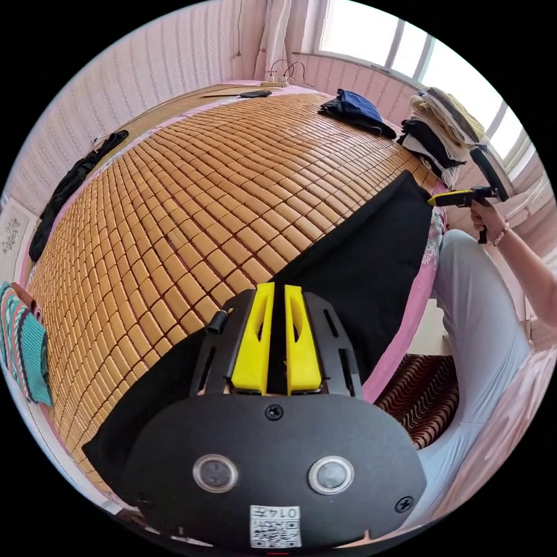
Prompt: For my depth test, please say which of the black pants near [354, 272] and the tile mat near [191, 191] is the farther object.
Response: the tile mat

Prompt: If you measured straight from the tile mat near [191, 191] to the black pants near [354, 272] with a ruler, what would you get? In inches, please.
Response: 11.5 inches

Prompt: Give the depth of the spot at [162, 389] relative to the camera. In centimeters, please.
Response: 13.4 centimeters

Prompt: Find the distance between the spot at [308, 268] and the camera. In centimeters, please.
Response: 19.0 centimeters

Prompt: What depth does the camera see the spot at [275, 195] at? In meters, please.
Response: 0.238 meters

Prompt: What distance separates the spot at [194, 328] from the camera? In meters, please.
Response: 0.166 meters

